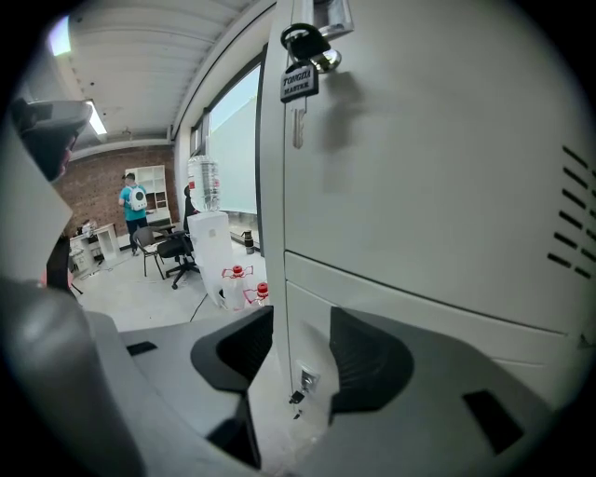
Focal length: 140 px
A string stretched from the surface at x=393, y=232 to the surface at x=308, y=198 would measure 0.055 meters.
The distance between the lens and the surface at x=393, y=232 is 0.065 meters.
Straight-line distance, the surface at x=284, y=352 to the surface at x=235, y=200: 1.718 meters.
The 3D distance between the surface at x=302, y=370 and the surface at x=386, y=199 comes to 0.245 meters.
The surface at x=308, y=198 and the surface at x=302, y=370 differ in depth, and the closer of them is the surface at x=308, y=198.
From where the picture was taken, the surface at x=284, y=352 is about 0.186 meters away.
